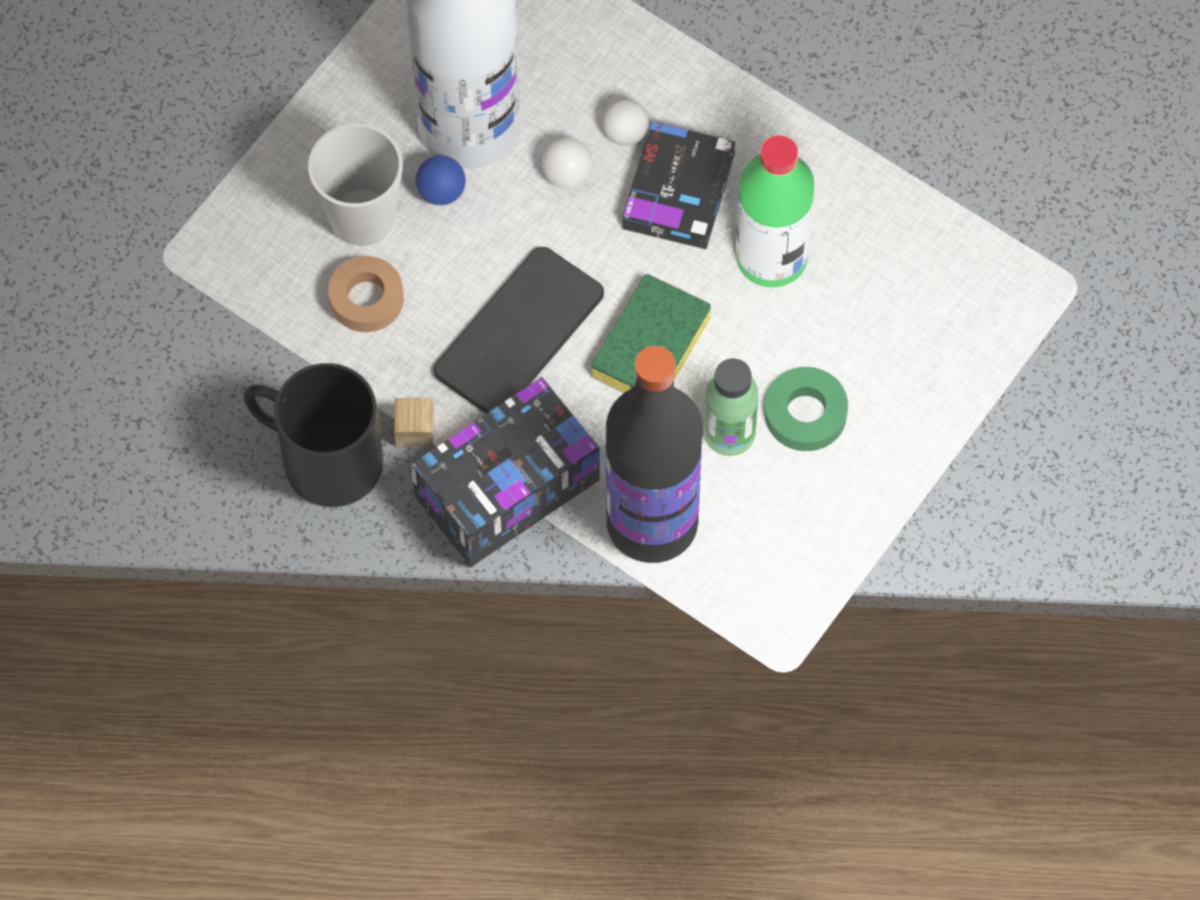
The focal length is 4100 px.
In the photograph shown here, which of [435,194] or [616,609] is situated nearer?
[435,194]

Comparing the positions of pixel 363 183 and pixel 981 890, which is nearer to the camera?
pixel 363 183

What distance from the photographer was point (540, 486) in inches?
129.88

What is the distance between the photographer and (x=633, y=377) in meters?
3.383

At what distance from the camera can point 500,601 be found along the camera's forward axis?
4.048 metres

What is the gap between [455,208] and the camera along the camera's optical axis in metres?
3.477

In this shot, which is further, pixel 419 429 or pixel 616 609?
pixel 616 609

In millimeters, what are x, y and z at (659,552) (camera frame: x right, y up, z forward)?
(48, -83, 3323)

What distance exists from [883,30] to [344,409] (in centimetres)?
58.8

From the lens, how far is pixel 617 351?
11.132 feet

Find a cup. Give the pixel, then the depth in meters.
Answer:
(357,181), 3.470 meters

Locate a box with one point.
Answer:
(678, 185)

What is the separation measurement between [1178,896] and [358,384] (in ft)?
3.535

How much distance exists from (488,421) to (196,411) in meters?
0.257

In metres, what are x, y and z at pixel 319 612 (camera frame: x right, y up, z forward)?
(-0.277, -0.160, 4.045)

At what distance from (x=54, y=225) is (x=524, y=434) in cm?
46.6

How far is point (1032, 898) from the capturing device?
3.921 meters

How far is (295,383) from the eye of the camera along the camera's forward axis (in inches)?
130.31

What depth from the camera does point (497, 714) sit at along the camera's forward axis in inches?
157.48
